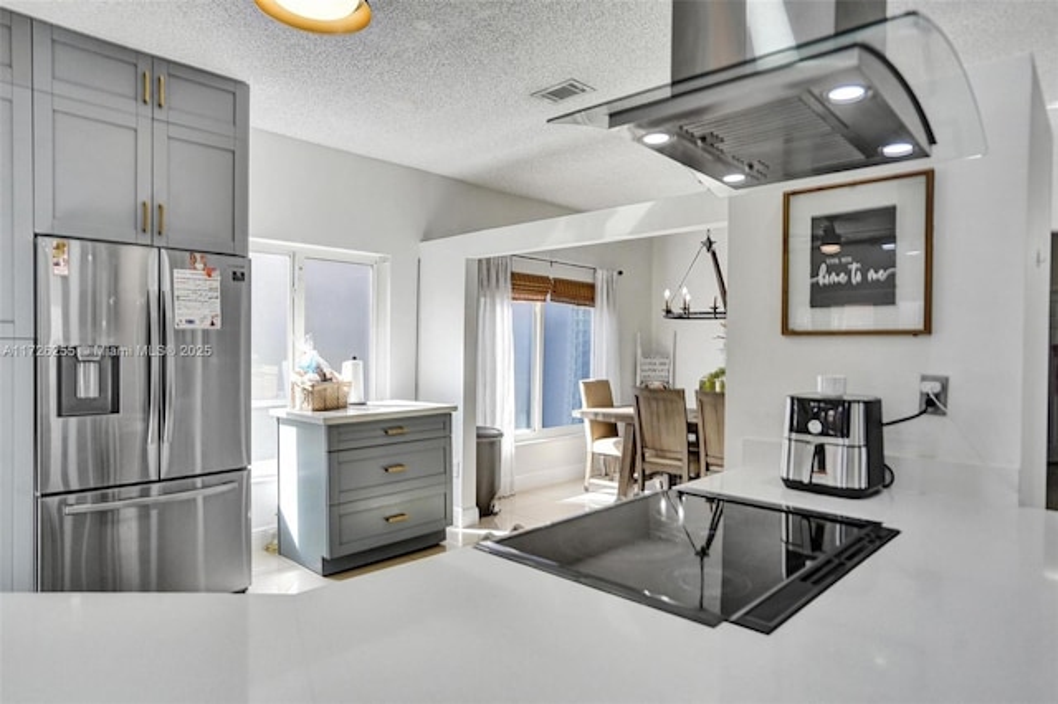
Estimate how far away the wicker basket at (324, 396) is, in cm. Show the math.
Endpoints: (291, 396), (349, 394)
True size ≈ 32.7 cm
Apparent size = √((349 - 291)² + (396 - 394)²) = 58 px
Focal length ≈ 640 px
Depth = focal length × true size / apparent size = 640 × 32.7 / 58 = 360.8 cm
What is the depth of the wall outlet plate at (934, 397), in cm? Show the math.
Endpoints: (934, 374), (934, 415)
True size ≈ 11.8 cm
Apparent size = 415 - 374 = 41 px
Depth = focal length × true size / apparent size = 640 × 11.8 / 41 = 184.2 cm
